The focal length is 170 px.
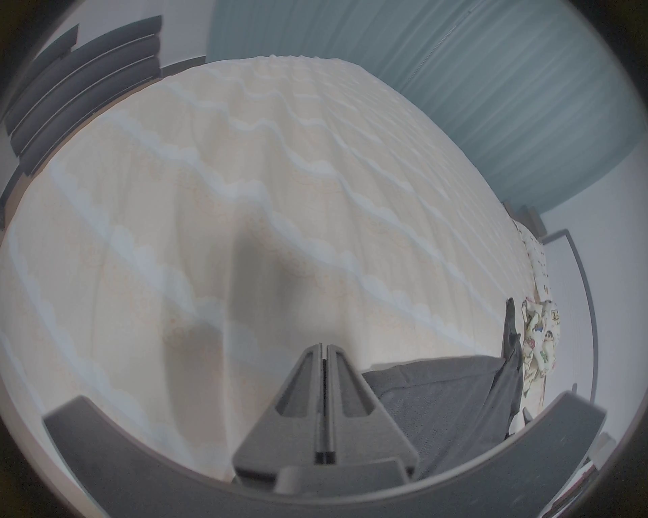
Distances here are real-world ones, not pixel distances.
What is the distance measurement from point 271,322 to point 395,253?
11.8cm

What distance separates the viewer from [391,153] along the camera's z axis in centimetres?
23.1

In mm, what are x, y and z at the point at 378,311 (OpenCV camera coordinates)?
(41, 39, 123)

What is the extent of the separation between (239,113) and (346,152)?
0.126 meters

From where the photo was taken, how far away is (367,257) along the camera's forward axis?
0.136 meters

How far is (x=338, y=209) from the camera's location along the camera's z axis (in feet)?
0.461

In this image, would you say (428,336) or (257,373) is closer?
(257,373)

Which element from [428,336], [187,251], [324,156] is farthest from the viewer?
[324,156]

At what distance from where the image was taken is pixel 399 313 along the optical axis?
131 millimetres

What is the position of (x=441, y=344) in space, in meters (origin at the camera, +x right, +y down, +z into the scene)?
(0.116, 0.084, 0.141)

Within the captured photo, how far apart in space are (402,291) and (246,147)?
0.180 metres

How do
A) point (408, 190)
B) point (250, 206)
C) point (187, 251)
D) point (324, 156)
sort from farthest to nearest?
1. point (408, 190)
2. point (324, 156)
3. point (250, 206)
4. point (187, 251)

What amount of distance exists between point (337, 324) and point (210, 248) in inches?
3.58

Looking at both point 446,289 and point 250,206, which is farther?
point 446,289

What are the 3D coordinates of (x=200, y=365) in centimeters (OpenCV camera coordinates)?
(-6.3, 5.5, 7.0)

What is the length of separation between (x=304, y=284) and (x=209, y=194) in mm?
89

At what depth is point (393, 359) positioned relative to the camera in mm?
115

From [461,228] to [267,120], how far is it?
0.325 metres

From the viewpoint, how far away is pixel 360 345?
108 millimetres

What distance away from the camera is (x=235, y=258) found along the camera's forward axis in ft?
0.315

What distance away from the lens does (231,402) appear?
6.8 cm

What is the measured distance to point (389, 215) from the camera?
168 millimetres
